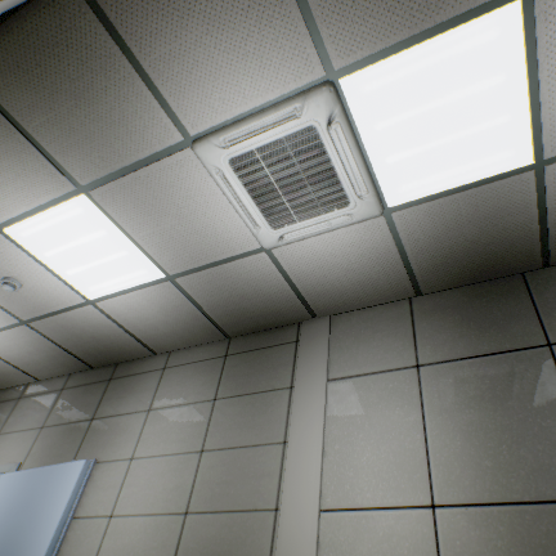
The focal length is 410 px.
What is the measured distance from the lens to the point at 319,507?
2765 millimetres

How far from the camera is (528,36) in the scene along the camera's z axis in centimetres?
205

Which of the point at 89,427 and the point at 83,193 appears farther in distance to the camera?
the point at 89,427

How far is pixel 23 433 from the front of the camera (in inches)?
200

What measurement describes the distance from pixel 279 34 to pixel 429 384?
97.4 inches

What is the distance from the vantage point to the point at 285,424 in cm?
335

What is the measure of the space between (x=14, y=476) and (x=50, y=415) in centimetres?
78

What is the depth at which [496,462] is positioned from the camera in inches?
95.1

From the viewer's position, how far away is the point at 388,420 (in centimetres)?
294

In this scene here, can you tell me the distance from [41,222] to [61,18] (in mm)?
1653

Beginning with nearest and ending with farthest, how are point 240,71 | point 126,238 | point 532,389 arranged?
point 240,71 → point 532,389 → point 126,238

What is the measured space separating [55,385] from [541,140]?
577cm

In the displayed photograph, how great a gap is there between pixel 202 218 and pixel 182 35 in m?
1.25

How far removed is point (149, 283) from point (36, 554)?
2.38 meters

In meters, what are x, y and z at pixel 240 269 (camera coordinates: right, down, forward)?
(-0.31, -0.07, 3.59)

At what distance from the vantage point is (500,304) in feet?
10.2

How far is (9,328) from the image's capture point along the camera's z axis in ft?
15.7

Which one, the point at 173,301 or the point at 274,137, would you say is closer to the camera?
the point at 274,137

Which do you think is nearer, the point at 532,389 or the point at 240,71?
the point at 240,71

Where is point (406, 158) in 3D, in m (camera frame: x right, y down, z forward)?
(0.83, -0.76, 2.62)

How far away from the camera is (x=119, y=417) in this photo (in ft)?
14.5

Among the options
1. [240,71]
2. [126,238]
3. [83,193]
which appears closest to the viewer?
[240,71]

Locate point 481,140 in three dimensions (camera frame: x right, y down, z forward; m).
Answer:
(1.26, -0.84, 2.46)
